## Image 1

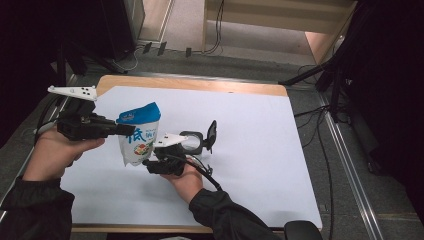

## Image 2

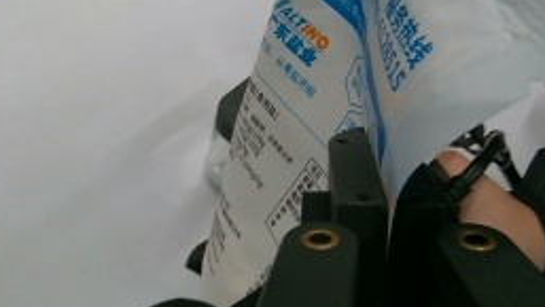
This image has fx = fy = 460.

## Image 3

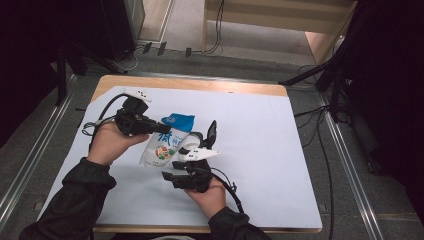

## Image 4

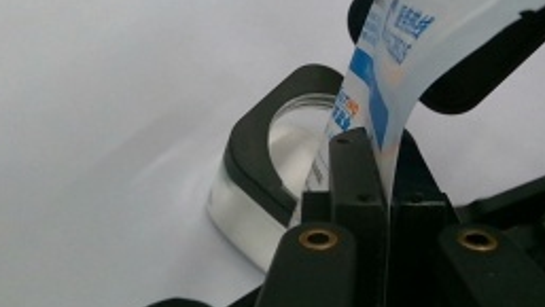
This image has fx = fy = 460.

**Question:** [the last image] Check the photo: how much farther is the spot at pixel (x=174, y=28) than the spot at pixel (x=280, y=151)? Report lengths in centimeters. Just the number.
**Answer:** 11.3

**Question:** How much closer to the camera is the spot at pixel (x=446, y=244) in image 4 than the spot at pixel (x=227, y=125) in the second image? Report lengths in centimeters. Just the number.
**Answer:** 21.8

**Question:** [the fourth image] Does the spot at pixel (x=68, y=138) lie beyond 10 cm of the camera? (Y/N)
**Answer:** Y

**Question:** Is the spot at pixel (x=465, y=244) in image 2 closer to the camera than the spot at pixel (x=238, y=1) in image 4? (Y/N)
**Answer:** Y

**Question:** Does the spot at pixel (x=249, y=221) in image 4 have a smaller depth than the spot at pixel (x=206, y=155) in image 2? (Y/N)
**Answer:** Y

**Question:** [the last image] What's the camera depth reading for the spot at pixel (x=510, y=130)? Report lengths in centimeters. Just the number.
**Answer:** 34.6

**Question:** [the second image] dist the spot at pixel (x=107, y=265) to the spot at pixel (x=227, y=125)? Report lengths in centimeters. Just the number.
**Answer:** 11.9

